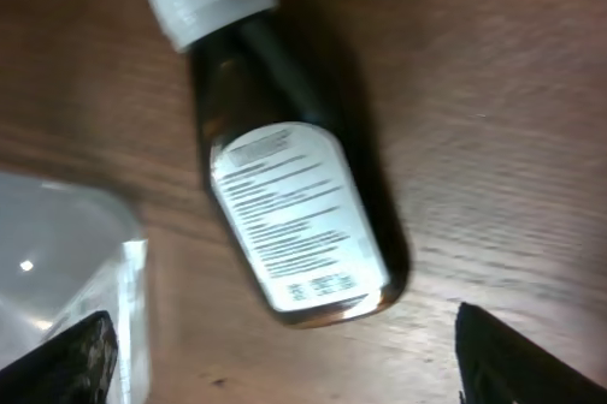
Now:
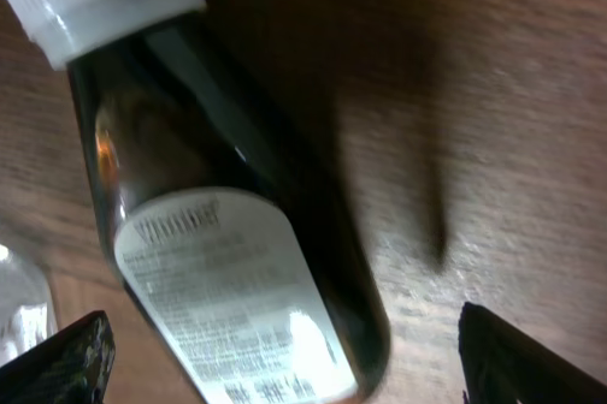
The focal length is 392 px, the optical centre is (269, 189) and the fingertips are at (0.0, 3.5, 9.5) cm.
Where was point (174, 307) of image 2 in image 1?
[252, 213]
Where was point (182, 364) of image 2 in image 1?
[252, 267]
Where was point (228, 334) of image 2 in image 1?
[290, 236]
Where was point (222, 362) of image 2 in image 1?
[284, 261]
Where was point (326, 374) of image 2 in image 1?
[362, 269]
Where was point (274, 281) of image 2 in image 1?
[325, 190]
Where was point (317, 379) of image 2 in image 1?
[355, 272]
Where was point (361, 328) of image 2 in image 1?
[387, 235]
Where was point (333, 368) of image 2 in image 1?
[367, 264]
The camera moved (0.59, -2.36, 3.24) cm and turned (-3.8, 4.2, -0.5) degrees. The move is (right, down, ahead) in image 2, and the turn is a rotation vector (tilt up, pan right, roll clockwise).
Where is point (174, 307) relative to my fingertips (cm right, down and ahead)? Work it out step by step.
In image 1: (252, 213)
Lens distortion: small
Corrected for the turn = (252, 213) rotated by (3.8, -4.2, 0.5) degrees = (223, 187)
Shift in y = 187 - 307 = -120 px
Pixels from centre = 187 - 189 = -2 px
Depth = (focal length * move down - pixels from centre * move ahead) / shift = (392 * (-2.36) - (-2) * 3.24) / (-120) = (-925.12 - (-6.48)) / (-120) = -918.64 / (-120) = 7.7 cm
Right of the camera = (x - centre x) * depth / focal length = (174 - 269) * 7.7 / 392 = -1.9 cm
Down from the camera = (y - centre y) * depth / focal length = (307 - 189) * 7.7 / 392 = 2.3 cm
From the fingertips = (right, down, depth) - fingertips = (-1.9, 2.3, 7.7) - (0.0, 3.5, 9.5) = (-1.9, -1.2, -1.8) cm
Is that point where the fingertips would close? no
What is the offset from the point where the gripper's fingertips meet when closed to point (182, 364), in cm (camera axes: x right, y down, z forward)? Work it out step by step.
In image 1: (252, 267)
Lens distortion: small
Corrected for the turn = (252, 267) rotated by (3.8, -4.2, 0.5) degrees = (223, 240)
Shift in y = 240 - 364 = -124 px
Pixels from centre = 240 - 189 = 51 px
Depth = (focal length * move down - pixels from centre * move ahead) / shift = (392 * (-2.36) - 51 * 3.24) / (-124) = (-925.12 - 165.24) / (-124) = -1090.36 / (-124) = 8.8 cm
Right of the camera = (x - centre x) * depth / focal length = (182 - 269) * 8.8 / 392 = -2.0 cm
Down from the camera = (y - centre y) * depth / focal length = (364 - 189) * 8.8 / 392 = 3.9 cm
From the fingertips = (right, down, depth) - fingertips = (-2.0, 3.9, 8.8) - (0.0, 3.5, 9.5) = (-2.0, 0.4, -0.7) cm
Is that point where the fingertips would close? yes
